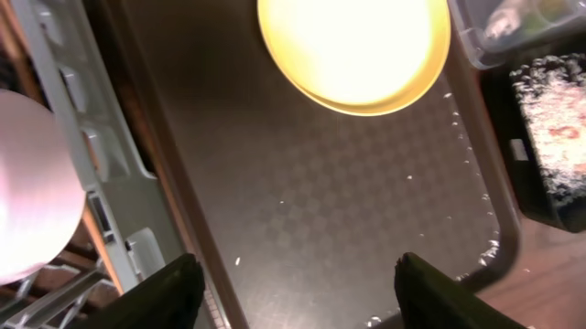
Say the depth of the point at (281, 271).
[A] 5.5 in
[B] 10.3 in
[B] 10.3 in
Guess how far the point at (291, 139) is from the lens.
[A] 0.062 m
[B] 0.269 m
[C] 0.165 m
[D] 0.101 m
[B] 0.269 m
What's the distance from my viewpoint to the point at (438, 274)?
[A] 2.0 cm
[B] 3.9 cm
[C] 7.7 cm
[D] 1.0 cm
[C] 7.7 cm
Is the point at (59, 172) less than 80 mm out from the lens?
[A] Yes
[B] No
[B] No
